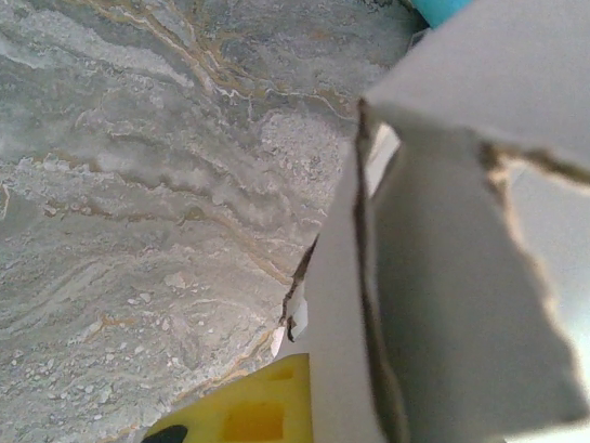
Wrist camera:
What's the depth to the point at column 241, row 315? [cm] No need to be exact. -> Looks like 23 centimeters.
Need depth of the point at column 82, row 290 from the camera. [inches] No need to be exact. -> It's 7 inches away.
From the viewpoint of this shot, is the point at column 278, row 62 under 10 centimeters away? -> No.
